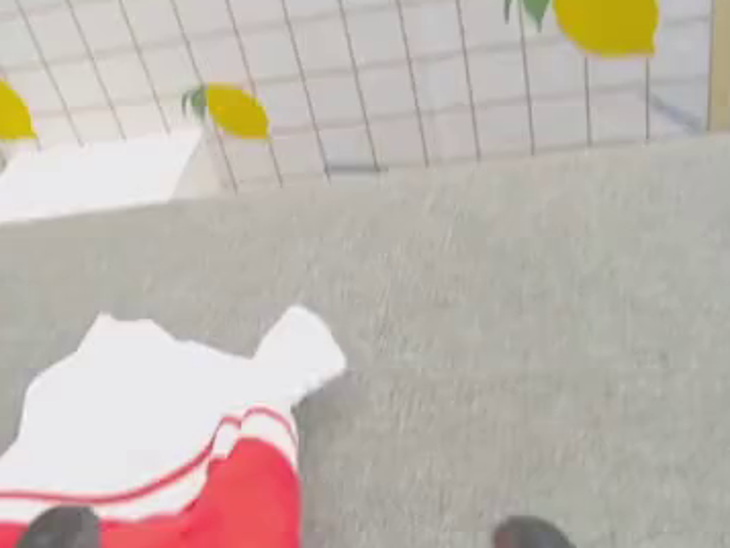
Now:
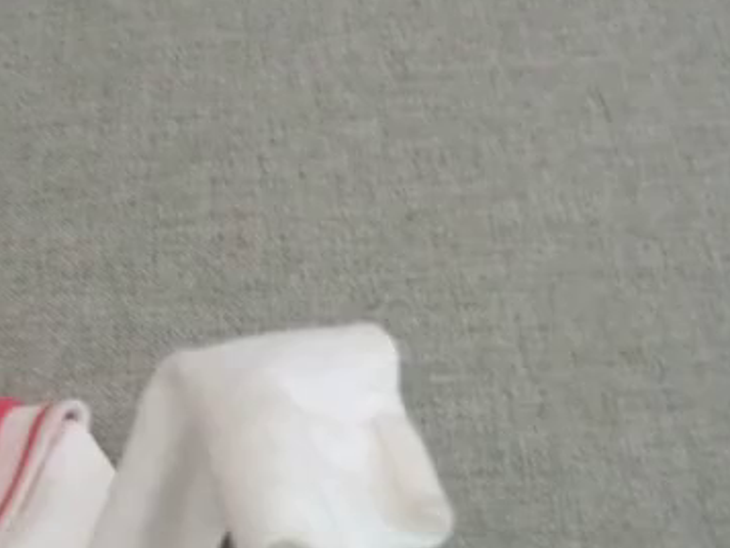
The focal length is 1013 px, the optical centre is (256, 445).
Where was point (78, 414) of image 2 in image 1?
out of view
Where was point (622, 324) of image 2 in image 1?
out of view
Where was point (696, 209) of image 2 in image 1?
out of view
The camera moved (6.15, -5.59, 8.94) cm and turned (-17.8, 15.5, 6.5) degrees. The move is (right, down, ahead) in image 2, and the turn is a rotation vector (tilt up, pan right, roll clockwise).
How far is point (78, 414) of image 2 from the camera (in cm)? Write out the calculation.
Match in image 1: out of view, so can't triangulate
Depth by eye: about 17.3 cm
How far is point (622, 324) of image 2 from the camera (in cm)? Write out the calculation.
Match in image 1: out of view, so can't triangulate
Depth by eye: about 17.5 cm
